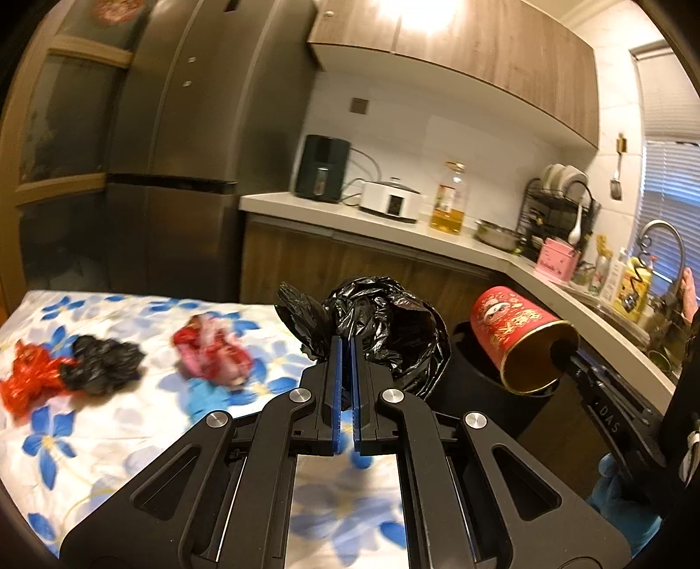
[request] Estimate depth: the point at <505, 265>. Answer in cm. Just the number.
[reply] 83.9
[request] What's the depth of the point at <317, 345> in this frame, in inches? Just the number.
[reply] 5.3
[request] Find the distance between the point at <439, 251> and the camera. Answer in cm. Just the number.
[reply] 86.1
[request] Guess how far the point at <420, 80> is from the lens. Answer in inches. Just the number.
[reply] 40.6
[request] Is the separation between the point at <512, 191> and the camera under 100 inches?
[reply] yes
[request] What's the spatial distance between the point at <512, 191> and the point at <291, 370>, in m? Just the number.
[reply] 1.526
